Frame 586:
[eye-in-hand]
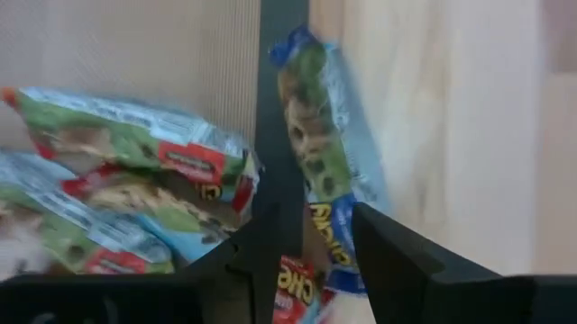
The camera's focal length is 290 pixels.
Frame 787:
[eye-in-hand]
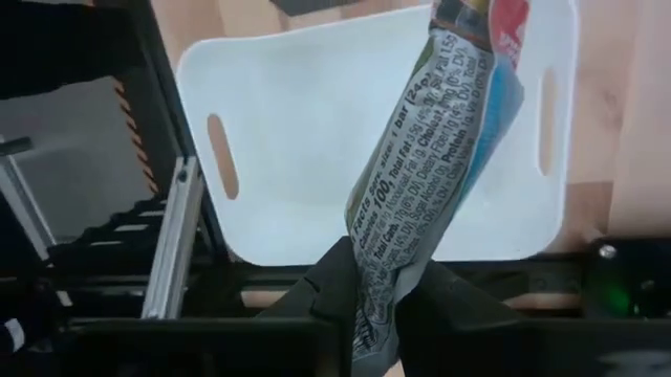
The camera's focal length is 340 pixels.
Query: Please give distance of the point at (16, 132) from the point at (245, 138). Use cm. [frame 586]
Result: approx. 12.9 centimeters
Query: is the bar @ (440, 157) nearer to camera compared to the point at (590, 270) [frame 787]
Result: yes
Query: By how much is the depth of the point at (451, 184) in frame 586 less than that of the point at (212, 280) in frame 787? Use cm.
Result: 16.0 centimeters
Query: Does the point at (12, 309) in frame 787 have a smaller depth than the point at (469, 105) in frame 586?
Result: no
